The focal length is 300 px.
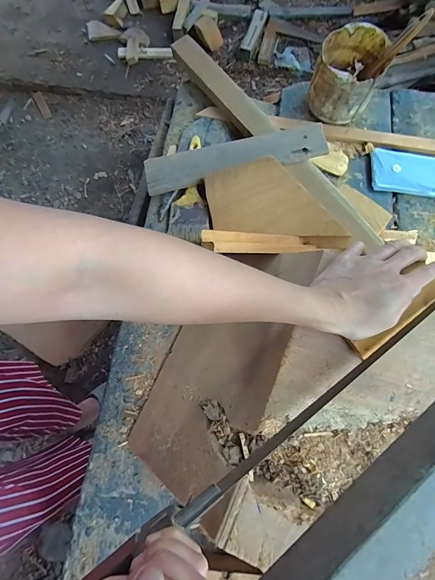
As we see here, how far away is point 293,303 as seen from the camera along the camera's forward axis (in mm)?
263

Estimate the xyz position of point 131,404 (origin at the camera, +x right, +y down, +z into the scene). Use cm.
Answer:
(-12.9, 17.2, 45.6)

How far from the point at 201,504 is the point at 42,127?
1646 millimetres

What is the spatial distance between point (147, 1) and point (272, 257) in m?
1.871

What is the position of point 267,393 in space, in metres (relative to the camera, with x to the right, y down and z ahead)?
(0.052, 0.108, 0.316)

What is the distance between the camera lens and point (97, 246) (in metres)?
0.174

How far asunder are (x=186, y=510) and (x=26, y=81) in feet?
5.941

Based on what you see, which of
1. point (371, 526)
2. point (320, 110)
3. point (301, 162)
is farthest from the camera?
point (320, 110)

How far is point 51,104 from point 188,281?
1.644 metres

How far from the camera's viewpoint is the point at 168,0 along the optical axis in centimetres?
154.0

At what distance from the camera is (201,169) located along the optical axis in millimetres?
531

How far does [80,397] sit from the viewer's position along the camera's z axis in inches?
40.89

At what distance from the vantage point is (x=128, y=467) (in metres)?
0.433

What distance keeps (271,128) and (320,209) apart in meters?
0.200

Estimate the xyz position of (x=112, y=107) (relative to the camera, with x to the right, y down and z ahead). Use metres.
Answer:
(-0.480, -0.834, 1.387)

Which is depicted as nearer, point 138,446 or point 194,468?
point 194,468

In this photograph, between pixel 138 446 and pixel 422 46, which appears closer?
pixel 138 446

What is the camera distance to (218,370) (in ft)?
1.280

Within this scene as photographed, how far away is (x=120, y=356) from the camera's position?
47.5 cm

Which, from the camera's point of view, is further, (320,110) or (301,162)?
(320,110)

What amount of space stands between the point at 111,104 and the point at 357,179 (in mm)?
1269

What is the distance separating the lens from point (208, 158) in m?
0.535

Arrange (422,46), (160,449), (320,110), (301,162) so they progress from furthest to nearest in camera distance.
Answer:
(422,46), (320,110), (301,162), (160,449)
